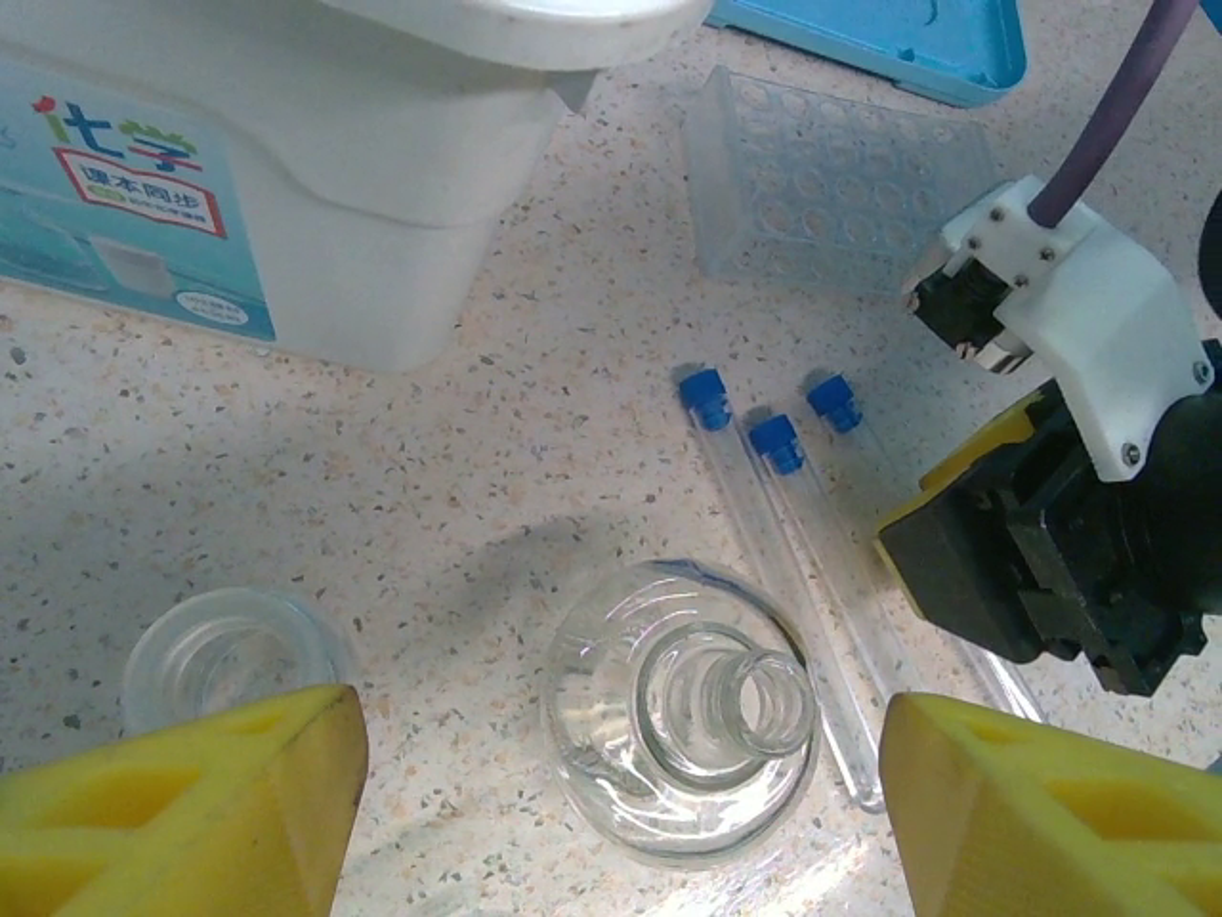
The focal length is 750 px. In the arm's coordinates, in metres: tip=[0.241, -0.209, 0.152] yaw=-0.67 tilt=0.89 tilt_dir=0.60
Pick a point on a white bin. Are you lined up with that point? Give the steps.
White bin: pixel (346, 144)
Spot straight below the gripper: (460, 735)
Offset right in the picture ≈ -0.044 m
Offset up in the picture ≈ 0.094 m
Picture right, in the arm's axes = (cos(yaw), sin(yaw)) = (cos(-0.67), sin(-0.67)) = (0.784, -0.621)
Picture up, in the arm's axes = (-sin(yaw), cos(yaw)) = (0.621, 0.784)
Move = offset right · picture right + offset up · picture up = -0.044 · (0.784, -0.621) + 0.094 · (0.621, 0.784) = (0.024, 0.101) m
New position = tip + move = (0.241, -0.209) + (0.024, 0.101) = (0.265, -0.108) m
Distance to move = √(0.024² + 0.101²) = 0.104 m
Lined up (within 0.02 m)? 0.104 ≥ 0.02, so no
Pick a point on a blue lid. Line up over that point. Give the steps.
Blue lid: pixel (774, 438)
Spot straight below the gripper: (460, 735)
Offset right in the picture ≈ 0.104 m
Offset up in the picture ≈ 0.103 m
Picture right, in the arm's axes = (cos(yaw), sin(yaw)) = (cos(-0.67), sin(-0.67)) = (0.784, -0.621)
Picture up, in the arm's axes = (-sin(yaw), cos(yaw)) = (0.621, 0.784)
Move = offset right · picture right + offset up · picture up = 0.104 · (0.784, -0.621) + 0.103 · (0.621, 0.784) = (0.145, 0.016) m
New position = tip + move = (0.241, -0.209) + (0.145, 0.016) = (0.386, -0.193) m
Distance to move = √(0.145² + 0.016²) = 0.146 m
Lined up before the move (within 0.02 m)? 0.146 ≥ 0.02, so no
